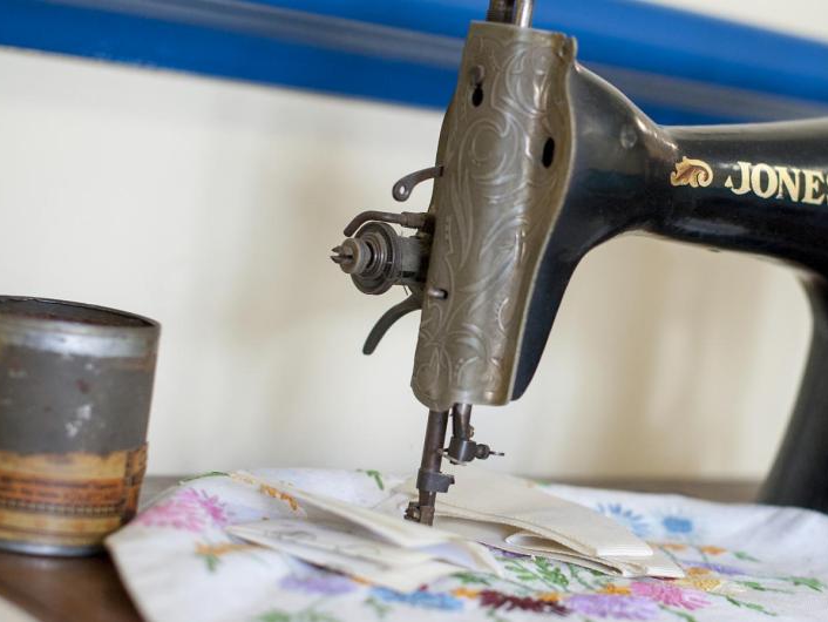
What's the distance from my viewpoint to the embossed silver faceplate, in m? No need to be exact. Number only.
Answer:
0.82
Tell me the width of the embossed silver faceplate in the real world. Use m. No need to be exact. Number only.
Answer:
0.04
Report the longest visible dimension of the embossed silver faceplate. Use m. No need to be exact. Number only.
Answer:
0.14
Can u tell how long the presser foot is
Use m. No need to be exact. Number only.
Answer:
0.05
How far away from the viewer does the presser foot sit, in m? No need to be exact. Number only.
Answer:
0.84
